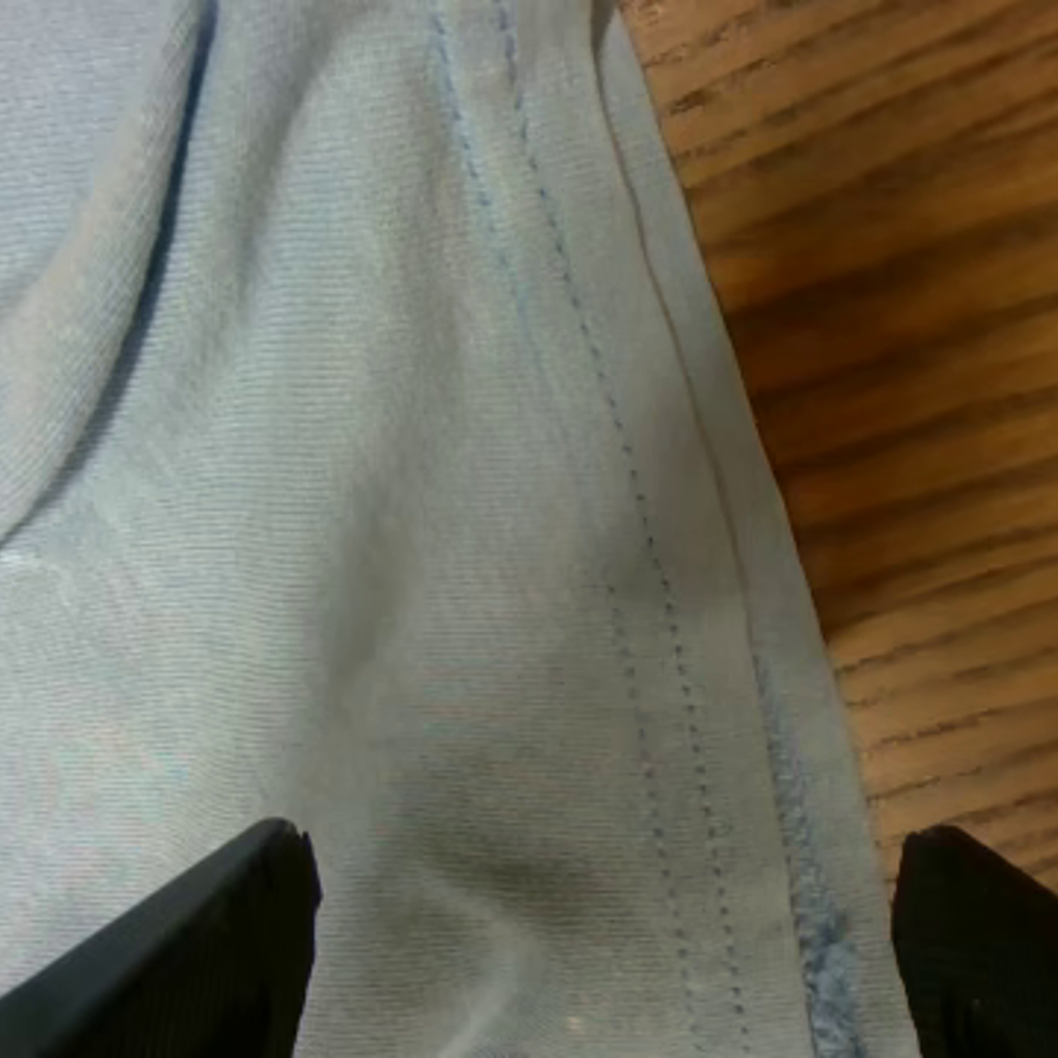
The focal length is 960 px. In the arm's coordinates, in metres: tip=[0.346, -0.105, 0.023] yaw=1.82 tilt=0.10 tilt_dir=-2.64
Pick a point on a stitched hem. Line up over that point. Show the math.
Stitched hem: pixel (677, 650)
Spot straight below the gripper: (609, 716)
Offset right in the picture: about 0.009 m
Offset up in the picture: about 0.009 m
Picture right, in the arm's axes = (cos(yaw), sin(yaw)) = (cos(1.82), sin(1.82)) = (-0.247, 0.969)
Picture up, in the arm's axes = (-sin(yaw), cos(yaw)) = (-0.969, -0.247)
Move = offset right * picture right + offset up * picture up = 0.009 * (-0.247, 0.969) + 0.009 * (-0.969, -0.247) = (-0.011, 0.006) m
Target = tip + move = (0.346, -0.105) + (-0.011, 0.006) = (0.335, -0.099) m
Distance to move = sqrt((-0.011)^2 + 0.006^2) = 0.013 m
Lined up before moving (within 0.02 m)? 0.013 < 0.02, so yes
